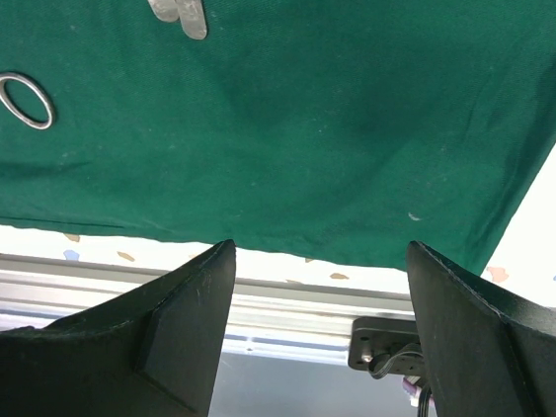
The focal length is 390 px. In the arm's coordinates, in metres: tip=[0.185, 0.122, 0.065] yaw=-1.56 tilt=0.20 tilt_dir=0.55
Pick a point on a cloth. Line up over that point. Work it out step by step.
Cloth: at (367, 107)
Going straight down, the gripper lands at: (333, 166)
Error right in the image ≈ 0.015 m
Error up in the image ≈ 0.033 m
Image right, in the arm's axes = (cos(yaw), sin(yaw)) = (cos(-1.56), sin(-1.56)) = (0.011, -1.000)
Image up, in the arm's axes = (-sin(yaw), cos(yaw)) = (1.000, 0.011)
Move = error right × image right + error up × image up = 0.015 × (0.011, -1.000) + 0.033 × (1.000, 0.011) = (0.033, -0.015) m
Goal = tip + move = (0.185, 0.122) + (0.033, -0.015) = (0.218, 0.107) m
Length of the move = √(0.033² + (-0.015)²) = 0.036 m
Lined up before the move (within 0.02 m)? 0.036 ≥ 0.02, so no
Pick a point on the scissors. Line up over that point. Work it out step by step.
Scissors: at (5, 77)
Going straight down, the gripper lands at: (333, 166)
Error right in the image ≈ -0.149 m
Error up in the image ≈ 0.042 m
Image right, in the arm's axes = (cos(yaw), sin(yaw)) = (cos(-1.56), sin(-1.56)) = (0.011, -1.000)
Image up, in the arm's axes = (-sin(yaw), cos(yaw)) = (1.000, 0.011)
Move = error right × image right + error up × image up = -0.149 × (0.011, -1.000) + 0.042 × (1.000, 0.011) = (0.040, 0.149) m
Goal = tip + move = (0.185, 0.122) + (0.040, 0.149) = (0.225, 0.271) m
Length of the move = √(0.040² + 0.149²) = 0.154 m
Lined up before the move (within 0.02 m)? 0.154 ≥ 0.02, so no
